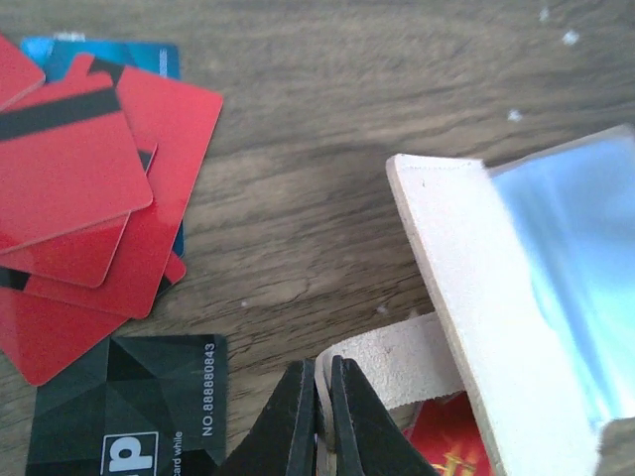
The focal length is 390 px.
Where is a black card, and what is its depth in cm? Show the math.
Location: (129, 407)
Opposite edges: (35, 405), (226, 405)
Apparent span = 226 - 35 = 191 px
Physical span ~ 5.4 cm
Depth = focal length * physical span / apparent span = 390 * 5.4 / 191 = 11.0 cm
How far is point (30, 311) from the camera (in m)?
0.115
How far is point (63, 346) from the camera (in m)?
0.115
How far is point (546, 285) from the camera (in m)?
0.148
